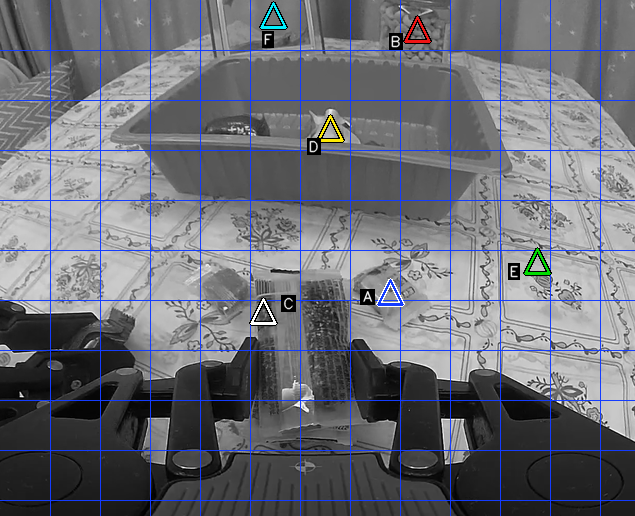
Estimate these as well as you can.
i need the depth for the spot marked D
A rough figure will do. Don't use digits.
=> Thirty centimetres
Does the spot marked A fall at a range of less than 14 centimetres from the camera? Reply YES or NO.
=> NO
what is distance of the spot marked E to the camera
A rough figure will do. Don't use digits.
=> Twenty-three centimetres
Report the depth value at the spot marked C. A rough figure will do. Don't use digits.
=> Fifteen centimetres
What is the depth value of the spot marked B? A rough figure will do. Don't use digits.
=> Forty-two centimetres
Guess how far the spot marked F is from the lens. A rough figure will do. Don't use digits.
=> Forty-nine centimetres
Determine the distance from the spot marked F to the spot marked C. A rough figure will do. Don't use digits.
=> Fifty-one centimetres
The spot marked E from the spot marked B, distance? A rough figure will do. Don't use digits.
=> Thirty-five centimetres
